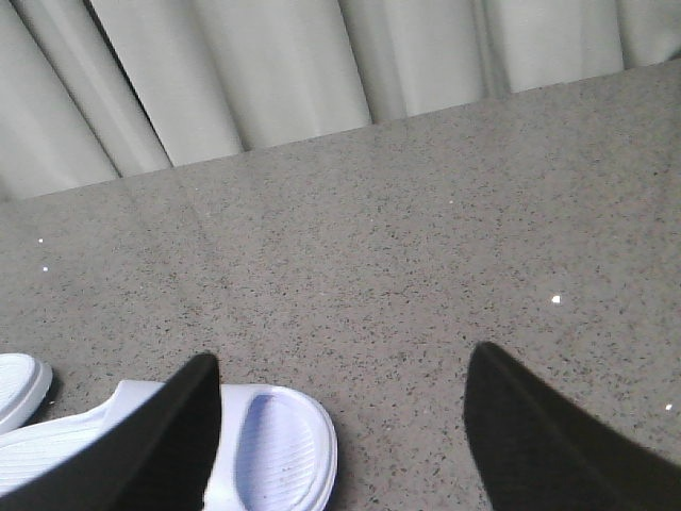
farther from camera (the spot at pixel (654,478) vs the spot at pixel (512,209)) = spot at pixel (512,209)
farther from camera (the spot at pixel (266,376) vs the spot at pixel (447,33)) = spot at pixel (447,33)
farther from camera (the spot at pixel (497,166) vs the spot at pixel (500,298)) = spot at pixel (497,166)
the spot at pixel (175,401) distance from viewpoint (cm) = 9.0
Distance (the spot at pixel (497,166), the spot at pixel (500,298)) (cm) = 17.9
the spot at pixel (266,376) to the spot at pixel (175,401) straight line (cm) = 27.7
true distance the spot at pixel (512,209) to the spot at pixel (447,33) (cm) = 25.3
